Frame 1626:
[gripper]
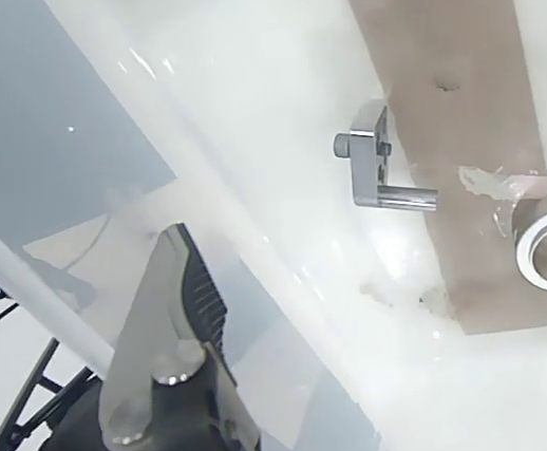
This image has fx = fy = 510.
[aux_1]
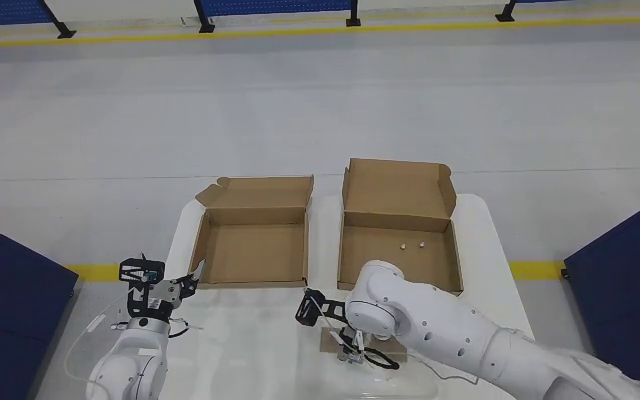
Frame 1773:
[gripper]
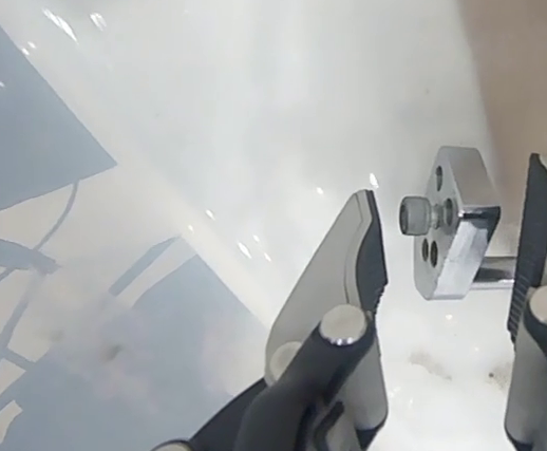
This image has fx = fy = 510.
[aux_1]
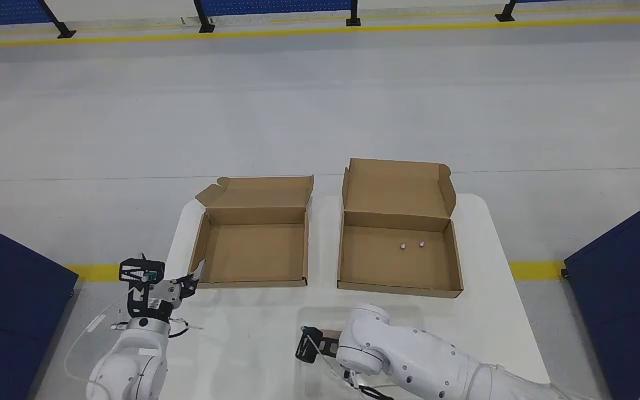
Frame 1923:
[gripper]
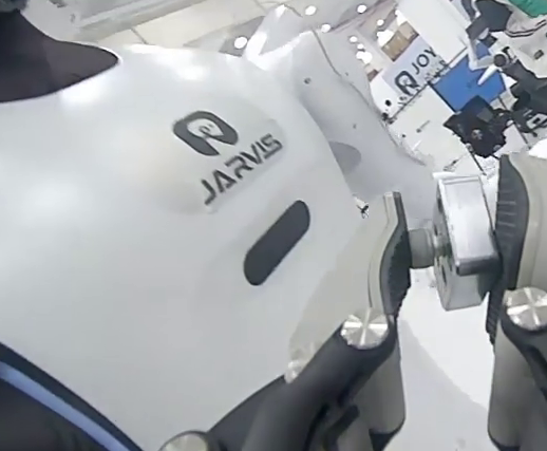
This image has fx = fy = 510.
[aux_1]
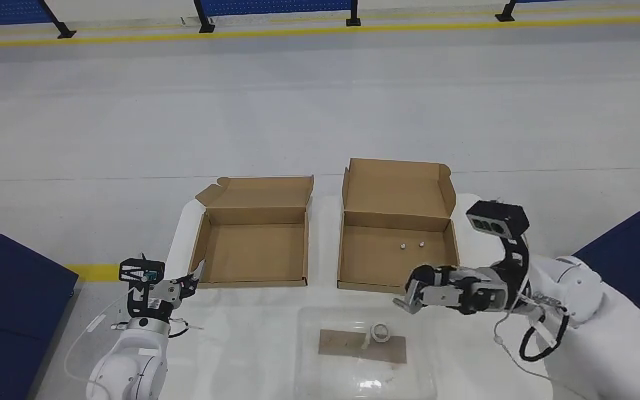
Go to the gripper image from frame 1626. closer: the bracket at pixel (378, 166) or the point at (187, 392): The point at (187, 392)
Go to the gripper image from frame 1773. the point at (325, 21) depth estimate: 11 centimeters
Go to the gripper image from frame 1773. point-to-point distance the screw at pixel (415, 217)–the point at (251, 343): 10 centimeters
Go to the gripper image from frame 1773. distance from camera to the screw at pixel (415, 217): 12 centimeters
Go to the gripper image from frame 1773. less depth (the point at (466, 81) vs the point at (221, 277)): The point at (466, 81)
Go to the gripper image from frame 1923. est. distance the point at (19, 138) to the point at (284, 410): 27 centimeters
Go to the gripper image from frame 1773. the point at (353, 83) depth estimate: 12 centimeters
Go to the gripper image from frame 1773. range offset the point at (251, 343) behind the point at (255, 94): 7 centimeters
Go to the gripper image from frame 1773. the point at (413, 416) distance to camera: 23 centimeters
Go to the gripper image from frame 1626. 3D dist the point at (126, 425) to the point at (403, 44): 15 centimeters
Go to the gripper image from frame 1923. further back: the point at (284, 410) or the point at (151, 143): The point at (151, 143)
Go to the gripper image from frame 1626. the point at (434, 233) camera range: 23 centimeters
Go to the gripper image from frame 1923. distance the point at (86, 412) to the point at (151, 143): 14 centimeters
